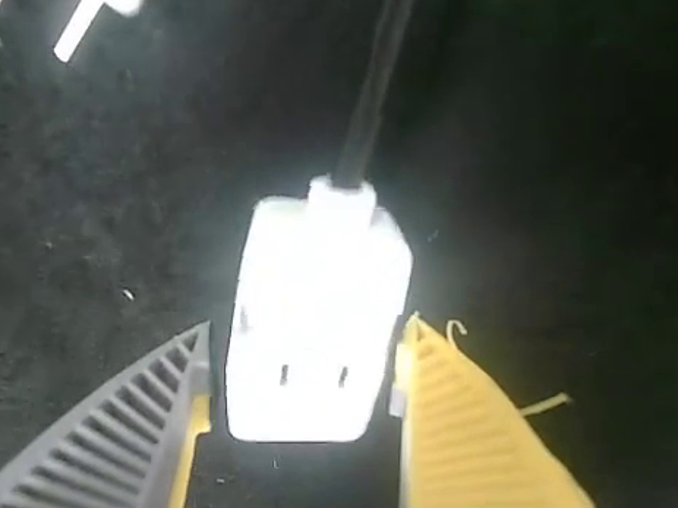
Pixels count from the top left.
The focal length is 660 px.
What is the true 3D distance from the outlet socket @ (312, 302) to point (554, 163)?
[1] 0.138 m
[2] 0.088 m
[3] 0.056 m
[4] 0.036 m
[3] 0.056 m
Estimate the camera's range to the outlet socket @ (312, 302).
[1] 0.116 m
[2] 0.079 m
[1] 0.116 m
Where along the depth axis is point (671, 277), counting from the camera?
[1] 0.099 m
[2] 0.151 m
[2] 0.151 m
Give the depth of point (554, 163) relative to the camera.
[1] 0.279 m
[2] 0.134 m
[2] 0.134 m
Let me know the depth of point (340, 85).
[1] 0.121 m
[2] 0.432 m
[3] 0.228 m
[1] 0.121 m
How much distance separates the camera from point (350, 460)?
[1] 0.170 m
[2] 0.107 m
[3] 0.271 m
[1] 0.170 m
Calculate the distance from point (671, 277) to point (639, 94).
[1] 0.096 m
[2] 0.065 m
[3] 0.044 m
[3] 0.044 m
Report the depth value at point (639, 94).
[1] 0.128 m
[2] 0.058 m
[1] 0.128 m
